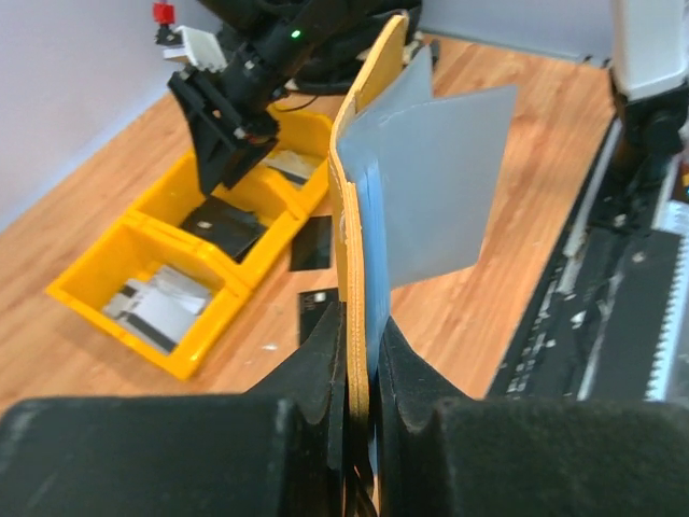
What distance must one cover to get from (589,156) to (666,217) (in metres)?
0.125

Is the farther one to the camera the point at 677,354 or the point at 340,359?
the point at 677,354

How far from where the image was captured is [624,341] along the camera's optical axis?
17.66 inches

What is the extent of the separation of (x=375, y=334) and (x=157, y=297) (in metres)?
0.497

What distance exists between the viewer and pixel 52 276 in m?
0.630

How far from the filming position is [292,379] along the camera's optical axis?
0.089 metres

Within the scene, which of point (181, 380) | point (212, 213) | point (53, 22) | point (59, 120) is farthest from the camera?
point (59, 120)

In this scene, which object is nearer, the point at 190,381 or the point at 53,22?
the point at 190,381

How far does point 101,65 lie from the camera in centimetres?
74.9

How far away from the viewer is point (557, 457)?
0.102 ft

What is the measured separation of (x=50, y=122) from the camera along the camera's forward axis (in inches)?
28.10

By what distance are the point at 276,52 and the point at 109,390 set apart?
398 mm

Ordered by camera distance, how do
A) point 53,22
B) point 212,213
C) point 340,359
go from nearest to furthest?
point 340,359
point 212,213
point 53,22

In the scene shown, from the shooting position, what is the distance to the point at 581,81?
27.10 inches

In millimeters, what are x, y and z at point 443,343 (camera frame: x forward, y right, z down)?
(484, 104, 89)

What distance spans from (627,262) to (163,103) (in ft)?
2.487

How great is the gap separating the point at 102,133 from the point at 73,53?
0.124 m

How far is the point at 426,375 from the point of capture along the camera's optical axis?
9.2 centimetres

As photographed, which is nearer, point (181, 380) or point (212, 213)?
point (181, 380)

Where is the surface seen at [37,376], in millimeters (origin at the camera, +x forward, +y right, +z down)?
(543, -350, 135)

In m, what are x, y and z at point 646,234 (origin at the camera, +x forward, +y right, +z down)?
(0.512, 0.347, -0.028)

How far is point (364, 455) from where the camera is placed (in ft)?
0.309

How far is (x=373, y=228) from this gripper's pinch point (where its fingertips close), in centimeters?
4.6

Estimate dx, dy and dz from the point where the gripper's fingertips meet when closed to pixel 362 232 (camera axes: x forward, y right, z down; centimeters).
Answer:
(-4.0, -0.3, -2.6)

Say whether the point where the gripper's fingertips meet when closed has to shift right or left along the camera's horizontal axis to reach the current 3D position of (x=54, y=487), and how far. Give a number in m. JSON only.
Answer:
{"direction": "left", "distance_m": 0.026}

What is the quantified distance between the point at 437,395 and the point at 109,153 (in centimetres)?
81.1

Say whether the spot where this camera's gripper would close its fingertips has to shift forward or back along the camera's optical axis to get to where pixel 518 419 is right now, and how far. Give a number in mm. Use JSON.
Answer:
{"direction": "back", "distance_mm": 116}
